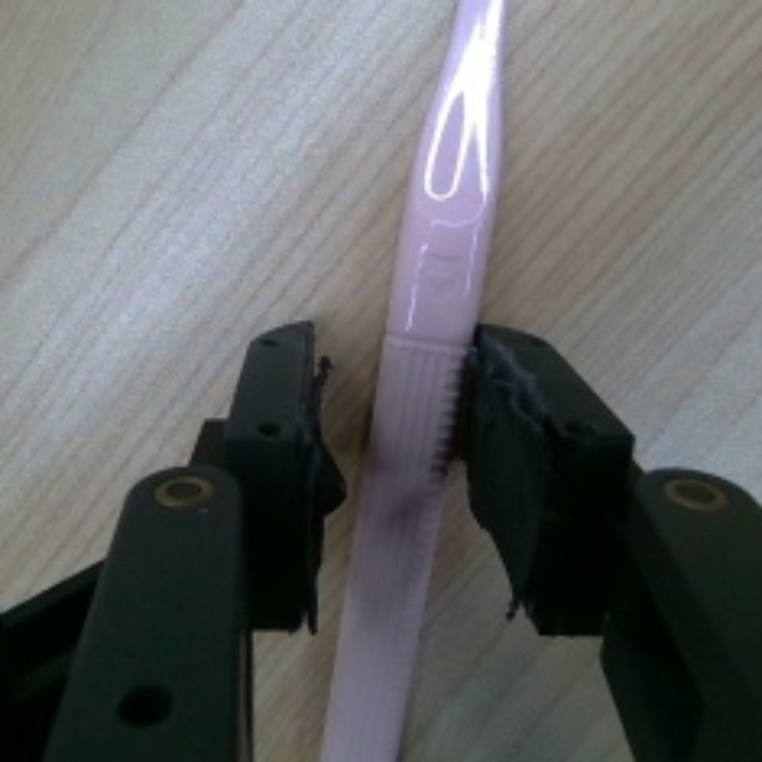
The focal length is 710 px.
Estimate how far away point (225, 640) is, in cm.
5.3
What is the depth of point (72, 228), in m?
0.107
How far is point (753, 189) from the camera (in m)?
0.098
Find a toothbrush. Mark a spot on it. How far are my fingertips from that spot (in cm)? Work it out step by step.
Where the fingertips would meet: at (387, 385), depth ≈ 11.2 cm
Toothbrush: at (452, 199), depth ≈ 9.7 cm
Ahead = object depth - fingertip depth = 9.7 - 11.2 = -1.5 cm
Right of the fingertips ≈ 0.8 cm
Down from the fingertips ≈ -2.6 cm
Total distance = sqrt(ahead^2 + right^2 + down^2) = sqrt((-1.5)^2 + 0.8^2 + (-2.6)^2) = 3.1 cm
